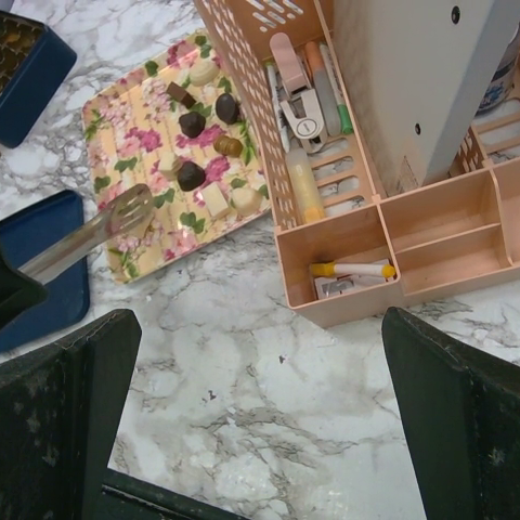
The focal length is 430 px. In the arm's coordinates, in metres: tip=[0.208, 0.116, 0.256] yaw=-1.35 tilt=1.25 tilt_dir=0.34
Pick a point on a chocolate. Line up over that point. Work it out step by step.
Chocolate: at (191, 121)
Going straight down, the gripper lands at: (369, 378)
Error right in the image ≈ -0.176 m
Error up in the image ≈ 0.298 m
Image right, in the arm's axes = (cos(yaw), sin(yaw)) = (cos(-1.35), sin(-1.35)) = (0.219, -0.976)
Image up, in the arm's axes = (-sin(yaw), cos(yaw)) = (0.976, 0.219)
Move = error right · image right + error up · image up = -0.176 · (0.219, -0.976) + 0.298 · (0.976, 0.219) = (0.252, 0.237) m
New position = tip + move = (0.208, 0.116) + (0.252, 0.237) = (0.460, 0.353) m
Distance to move = √(0.252² + 0.237²) = 0.346 m
Lined up before the move (within 0.02 m)? 0.346 ≥ 0.02, so no
